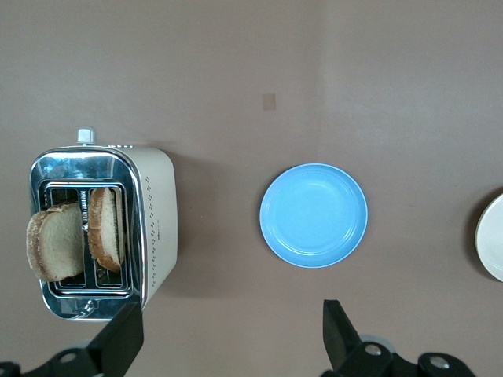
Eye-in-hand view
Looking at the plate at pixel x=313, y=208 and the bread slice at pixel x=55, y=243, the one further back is the plate.
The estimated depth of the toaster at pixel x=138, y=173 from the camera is 41 centimetres.
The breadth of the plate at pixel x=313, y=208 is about 20 centimetres.
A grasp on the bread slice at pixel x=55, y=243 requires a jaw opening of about 7 centimetres.
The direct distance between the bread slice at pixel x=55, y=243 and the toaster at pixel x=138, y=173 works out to 14 centimetres.
